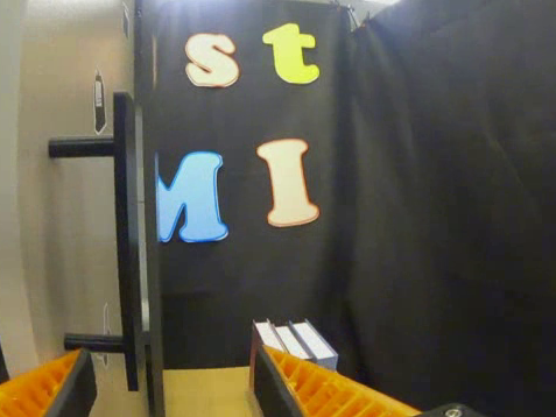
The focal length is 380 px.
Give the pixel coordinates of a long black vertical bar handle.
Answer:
(125, 241)

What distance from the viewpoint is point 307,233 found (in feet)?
3.979

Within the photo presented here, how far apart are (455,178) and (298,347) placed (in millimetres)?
638

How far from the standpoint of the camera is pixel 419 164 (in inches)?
41.11

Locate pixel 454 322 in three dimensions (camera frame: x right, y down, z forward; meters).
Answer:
(0.476, 0.332, 0.886)

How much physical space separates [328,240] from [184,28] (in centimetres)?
96.4

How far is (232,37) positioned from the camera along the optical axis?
1.222 m

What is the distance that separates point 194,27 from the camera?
1.191 m

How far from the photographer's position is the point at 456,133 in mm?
916

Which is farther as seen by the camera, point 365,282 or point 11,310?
point 365,282

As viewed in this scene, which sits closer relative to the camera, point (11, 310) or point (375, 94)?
point (11, 310)

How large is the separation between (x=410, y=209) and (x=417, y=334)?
15.89 inches

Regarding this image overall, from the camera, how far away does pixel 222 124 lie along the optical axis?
1185 mm

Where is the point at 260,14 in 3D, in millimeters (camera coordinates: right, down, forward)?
(-24, -819, 1256)

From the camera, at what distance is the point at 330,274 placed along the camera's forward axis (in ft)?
3.987

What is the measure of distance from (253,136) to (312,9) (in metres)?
0.667

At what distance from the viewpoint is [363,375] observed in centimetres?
111.5

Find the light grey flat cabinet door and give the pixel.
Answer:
(47, 165)

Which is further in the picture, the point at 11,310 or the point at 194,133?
the point at 194,133
